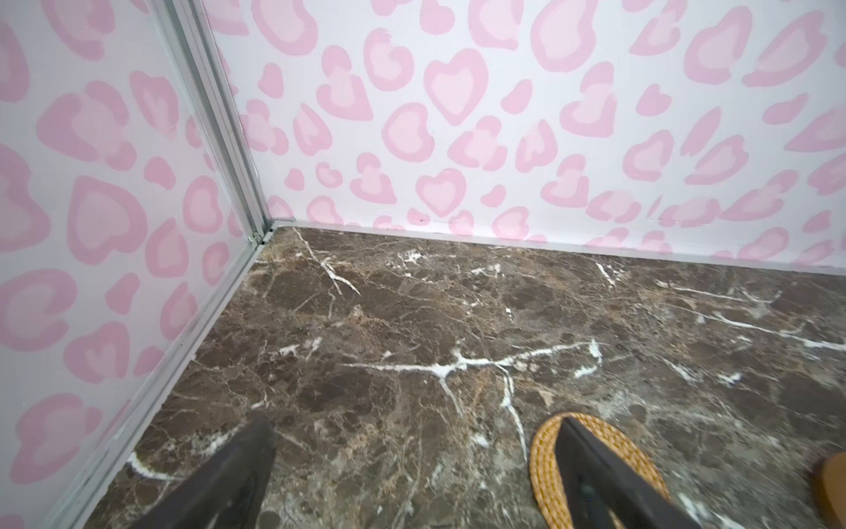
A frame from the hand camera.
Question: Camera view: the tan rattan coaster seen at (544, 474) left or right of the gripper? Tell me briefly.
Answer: Relative to the gripper, the tan rattan coaster seen at (544, 474) is on the right.

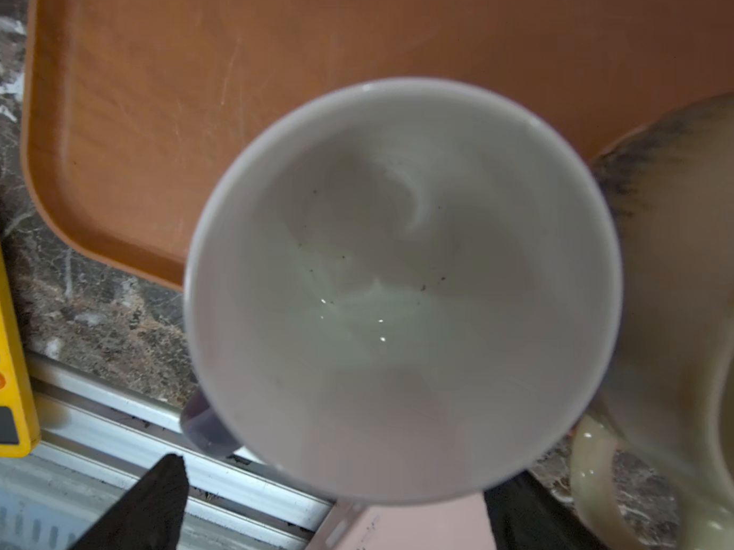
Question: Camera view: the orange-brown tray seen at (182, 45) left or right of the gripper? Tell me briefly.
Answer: Relative to the gripper, the orange-brown tray seen at (182, 45) is on the left.

